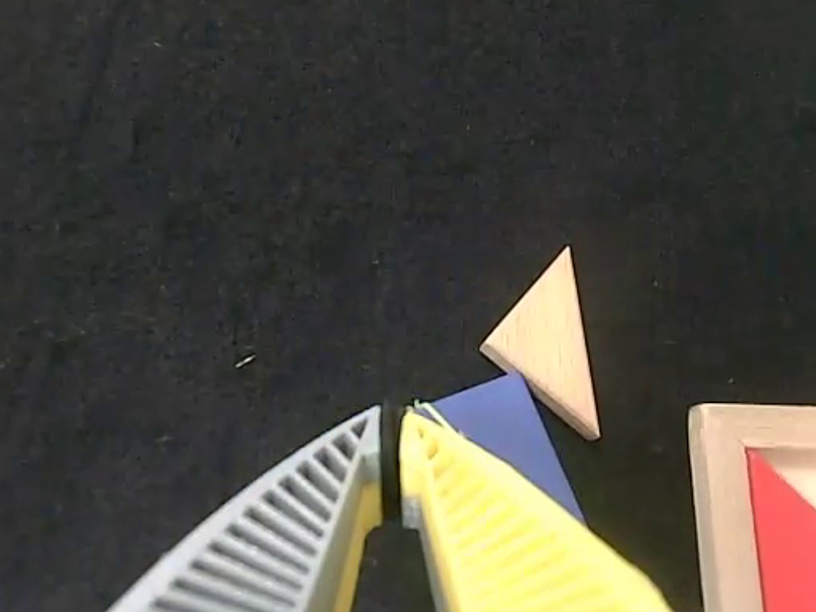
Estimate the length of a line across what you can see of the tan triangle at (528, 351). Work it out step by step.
Actual span ≈ 2.4 cm
Edge pixels: (488, 358), (584, 342)
Span in the image = √((584 − 488)² + (358 − 342)²) = 97 px
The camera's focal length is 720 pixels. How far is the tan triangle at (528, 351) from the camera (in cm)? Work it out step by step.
Distance from the camera = focal length × actual span / span in the image = 720 × 2.4 / 97 = 17.8 cm
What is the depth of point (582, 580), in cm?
8.7
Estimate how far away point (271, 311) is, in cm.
17.6
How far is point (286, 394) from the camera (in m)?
0.169
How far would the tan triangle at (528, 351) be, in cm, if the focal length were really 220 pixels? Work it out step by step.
Distance from the camera = focal length × actual span / span in the image = 220 × 2.4 / 97 = 5.4 cm
